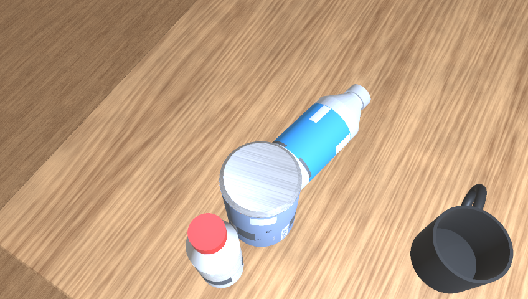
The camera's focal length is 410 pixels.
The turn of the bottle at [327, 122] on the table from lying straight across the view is 46°.
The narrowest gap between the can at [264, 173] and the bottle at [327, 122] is 0.5 cm.
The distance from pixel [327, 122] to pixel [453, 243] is 18.9 cm.
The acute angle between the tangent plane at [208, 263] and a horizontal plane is 68°.
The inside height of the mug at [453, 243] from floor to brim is 6.5 cm.
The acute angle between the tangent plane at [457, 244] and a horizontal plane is 0°.
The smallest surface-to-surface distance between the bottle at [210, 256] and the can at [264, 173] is 0.9 cm.
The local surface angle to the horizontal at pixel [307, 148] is 19°.
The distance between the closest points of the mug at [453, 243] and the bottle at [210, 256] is 17.8 cm.
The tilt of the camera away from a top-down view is 27°.
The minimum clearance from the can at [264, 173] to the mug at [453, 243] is 12.8 cm.
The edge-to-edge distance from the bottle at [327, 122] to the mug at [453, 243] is 12.0 cm.
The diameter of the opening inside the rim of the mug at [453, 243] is 6.6 cm.
